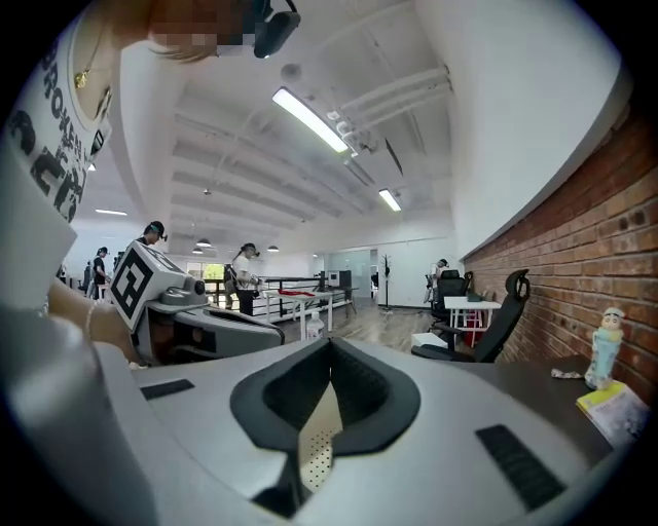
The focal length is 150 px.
### Estimate the extra distance from the camera to the surface at (x=293, y=217) compared with the surface at (x=316, y=132).
12.9 feet

### Estimate the extra distance from the camera to the surface at (x=431, y=168) compared with the surface at (x=414, y=137).
2.2 feet

### Estimate the extra distance from the camera to the surface at (x=367, y=310) compared with the surface at (x=206, y=307).
14.8 feet

### What's the distance to the surface at (x=267, y=212) from the camera position?
16.7 feet

### Taking depth into account, what's the distance between the surface at (x=414, y=137) and the surface at (x=316, y=132)?
5.3 feet

### how far is it the surface at (x=206, y=307) to the surface at (x=367, y=310)
16.1 feet

### what's the real distance the surface at (x=267, y=212) to the surface at (x=293, y=217)
3.2 feet

